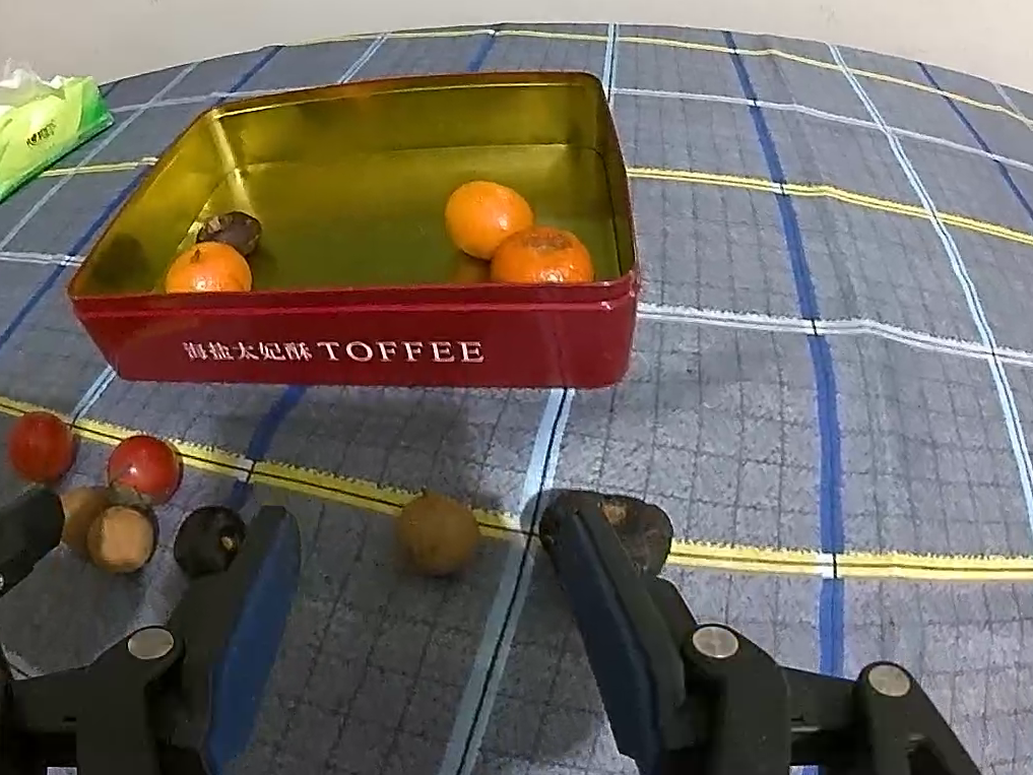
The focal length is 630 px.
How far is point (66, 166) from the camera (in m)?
0.46
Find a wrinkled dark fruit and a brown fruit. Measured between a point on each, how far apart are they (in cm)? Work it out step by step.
Wrinkled dark fruit: pixel (210, 535), depth ≈ 18.8 cm
Brown fruit: pixel (436, 531), depth ≈ 18.0 cm
Gap in the image plane ≈ 7.3 cm
Depth gap = 18.8 - 18.0 = 0.8 cm
Straight-line distance = sqrt(gap in the image plane^2 + depth gap^2) = sqrt(7.3^2 + 0.8^2) = 7.3 cm
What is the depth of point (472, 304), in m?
0.20
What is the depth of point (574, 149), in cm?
33.6
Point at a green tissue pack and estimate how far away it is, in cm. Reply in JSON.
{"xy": [36, 123], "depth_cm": 43.5}
